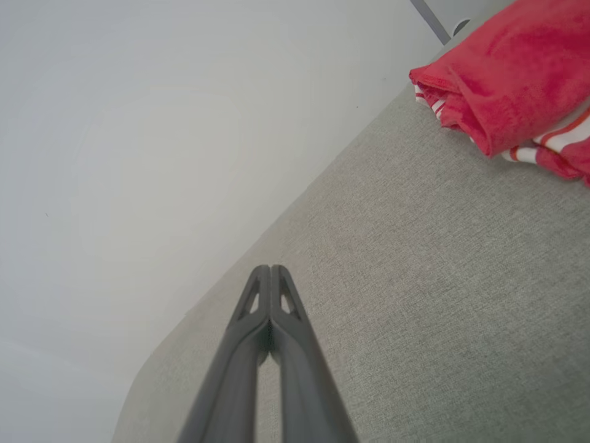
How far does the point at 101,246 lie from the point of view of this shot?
Around 66.7 cm.
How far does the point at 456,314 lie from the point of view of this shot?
Around 17.7 cm.
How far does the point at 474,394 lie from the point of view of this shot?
Around 15.2 cm.
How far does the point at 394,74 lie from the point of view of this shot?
Around 55.6 cm.
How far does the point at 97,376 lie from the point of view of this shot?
Around 95.8 cm.
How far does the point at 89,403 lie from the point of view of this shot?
Around 98.1 cm.
